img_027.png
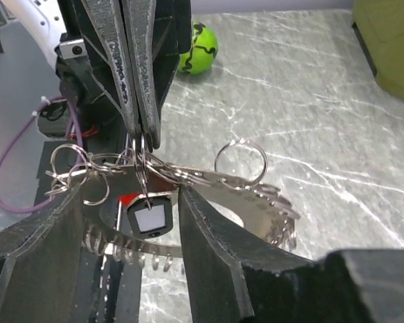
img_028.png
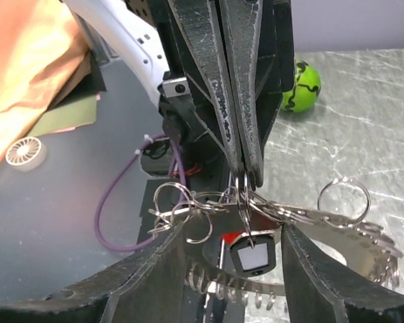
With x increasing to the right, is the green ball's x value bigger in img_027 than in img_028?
no
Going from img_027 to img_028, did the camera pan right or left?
left
